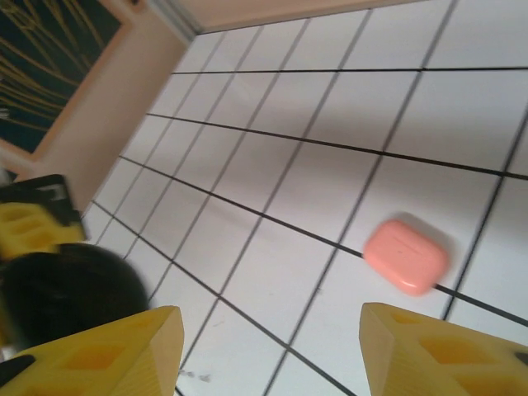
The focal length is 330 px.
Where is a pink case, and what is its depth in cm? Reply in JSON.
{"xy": [398, 252], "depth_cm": 24.6}
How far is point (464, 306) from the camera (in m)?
0.226
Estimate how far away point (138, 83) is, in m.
0.689
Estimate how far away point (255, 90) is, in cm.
47.7
